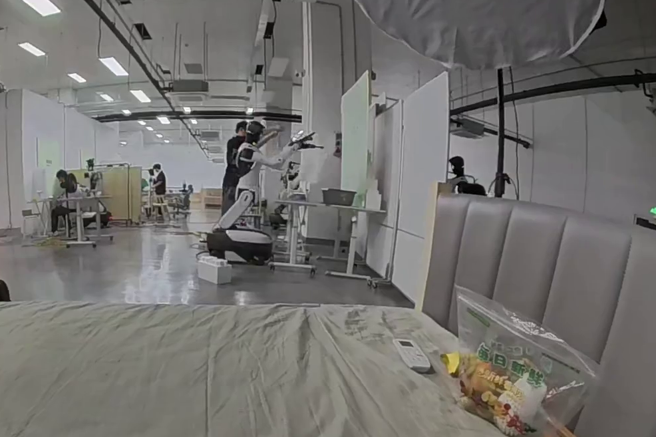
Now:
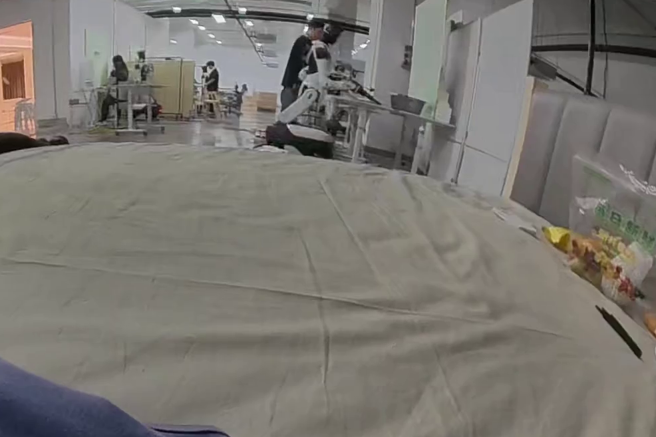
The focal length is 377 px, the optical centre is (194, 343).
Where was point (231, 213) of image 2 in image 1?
[104, 433]
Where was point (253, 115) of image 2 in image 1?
[201, 213]
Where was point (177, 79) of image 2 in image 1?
[125, 186]
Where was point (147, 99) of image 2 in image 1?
[96, 208]
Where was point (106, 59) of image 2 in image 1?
[57, 169]
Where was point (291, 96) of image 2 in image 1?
[229, 198]
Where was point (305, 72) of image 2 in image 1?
[239, 175]
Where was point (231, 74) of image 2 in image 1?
[178, 174]
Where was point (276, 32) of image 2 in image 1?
[218, 129]
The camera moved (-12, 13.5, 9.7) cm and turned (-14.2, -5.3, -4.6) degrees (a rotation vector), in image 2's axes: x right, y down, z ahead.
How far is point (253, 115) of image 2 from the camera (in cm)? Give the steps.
Match in image 1: (201, 213)
Lens distortion: too large to triangulate
Depth: about 578.2 cm
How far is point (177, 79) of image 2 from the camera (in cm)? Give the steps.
Match in image 1: (125, 186)
Lens distortion: too large to triangulate
Depth: about 570.1 cm
